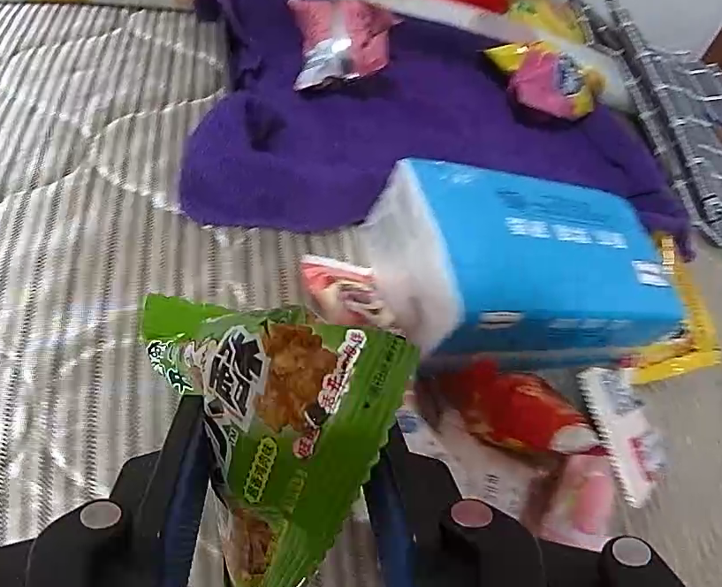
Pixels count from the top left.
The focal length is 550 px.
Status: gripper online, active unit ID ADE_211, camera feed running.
### I wonder if the spot at (519, 127) is further away from the camera than the green snack packet @ (292, 419).
Yes.

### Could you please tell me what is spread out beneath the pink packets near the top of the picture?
A purple cloth

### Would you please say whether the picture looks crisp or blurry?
The picture is somewhat blurry, with smeared detail in several areas.

### What's the camera's distance to the spot at (290, 64)? [centimetres] Roughly is fine. Number only.
35

### Are the camera and the spot at (618, 461) more than 40 cm apart?
No.

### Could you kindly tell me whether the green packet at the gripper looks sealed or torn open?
It looks sealed

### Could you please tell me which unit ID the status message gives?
The active unit ID is ADE_211.

